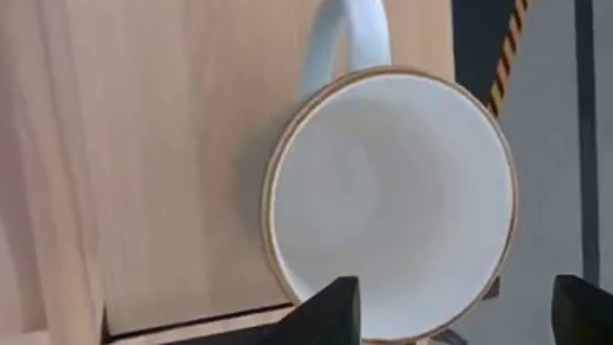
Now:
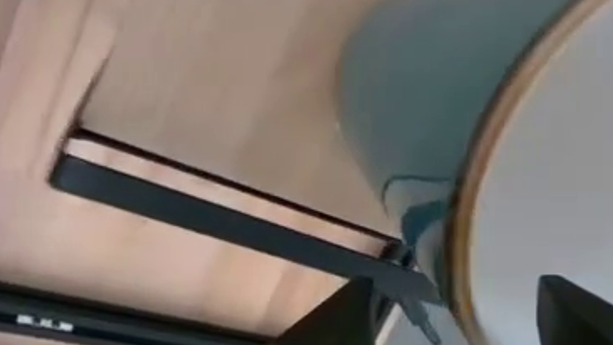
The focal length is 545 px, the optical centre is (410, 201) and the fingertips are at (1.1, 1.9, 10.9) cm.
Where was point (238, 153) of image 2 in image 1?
[209, 297]
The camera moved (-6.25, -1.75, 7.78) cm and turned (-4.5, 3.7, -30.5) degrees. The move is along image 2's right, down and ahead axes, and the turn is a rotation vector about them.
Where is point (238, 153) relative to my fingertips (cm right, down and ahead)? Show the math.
In image 1: (209, 297)
Lens distortion: small
Without the rotation = (209, 297) rotated by (4.5, -3.7, 30.5) degrees = (160, 130)
Disparity in x = 160 - 238 = -78 px
Pixels from centre = 160 - 410 = -250 px
Depth = (focal length * move right - pixels from centre * move ahead) / disparity = (545 * (-6.25) - (-250) * 7.78) / (-78) = (-3406.25 - (-1945)) / (-78) = -1461.25 / (-78) = 18.7 cm
Right of the camera = (x - centre x) * depth / focal length = (238 - 410) * 18.7 / 545 = -5.9 cm
Down from the camera = (y - centre y) * depth / focal length = (153 - 201) * 18.7 / 545 = -1.6 cm
Offset = (right, down, depth) - fingertips = (-5.9, -1.6, 18.7) - (1.1, 1.9, 10.9) = (-7.0, -3.5, 7.8) cm
Would closing now pinch that exact spot? no
